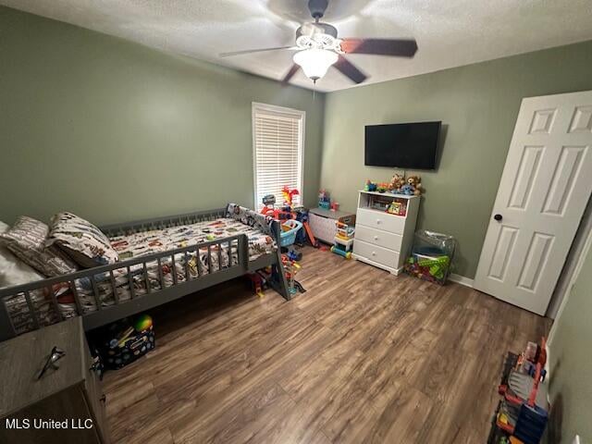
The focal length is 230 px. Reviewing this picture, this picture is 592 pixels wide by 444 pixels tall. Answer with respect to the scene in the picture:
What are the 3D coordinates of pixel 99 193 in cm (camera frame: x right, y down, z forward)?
(-186, -27, 220)

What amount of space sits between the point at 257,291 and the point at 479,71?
325cm

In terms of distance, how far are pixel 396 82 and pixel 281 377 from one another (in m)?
3.45

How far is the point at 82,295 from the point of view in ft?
4.73

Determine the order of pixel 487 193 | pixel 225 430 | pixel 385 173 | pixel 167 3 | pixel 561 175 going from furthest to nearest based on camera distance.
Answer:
pixel 385 173
pixel 487 193
pixel 561 175
pixel 167 3
pixel 225 430

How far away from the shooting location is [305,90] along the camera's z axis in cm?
358

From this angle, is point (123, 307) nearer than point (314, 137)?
Yes

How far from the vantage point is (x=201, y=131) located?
8.82 ft

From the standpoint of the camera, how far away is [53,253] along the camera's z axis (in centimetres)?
139

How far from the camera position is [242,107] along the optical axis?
295cm

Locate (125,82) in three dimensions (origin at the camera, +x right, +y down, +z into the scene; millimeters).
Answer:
(-1581, -1290, 2158)

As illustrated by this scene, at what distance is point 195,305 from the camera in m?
2.30

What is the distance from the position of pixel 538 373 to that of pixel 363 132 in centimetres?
303

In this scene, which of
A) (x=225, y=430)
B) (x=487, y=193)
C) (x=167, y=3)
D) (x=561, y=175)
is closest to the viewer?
(x=225, y=430)

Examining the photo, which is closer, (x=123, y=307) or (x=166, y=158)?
(x=123, y=307)

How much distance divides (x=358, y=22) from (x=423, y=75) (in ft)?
5.06

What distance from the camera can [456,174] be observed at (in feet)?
8.84

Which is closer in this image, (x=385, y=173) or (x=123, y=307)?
(x=123, y=307)

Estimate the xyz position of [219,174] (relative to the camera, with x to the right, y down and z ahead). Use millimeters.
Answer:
(-970, -606, 2961)

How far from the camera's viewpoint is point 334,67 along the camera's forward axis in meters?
2.40

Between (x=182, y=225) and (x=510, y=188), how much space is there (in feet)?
11.5

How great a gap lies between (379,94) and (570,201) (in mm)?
2293

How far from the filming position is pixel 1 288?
1192 millimetres
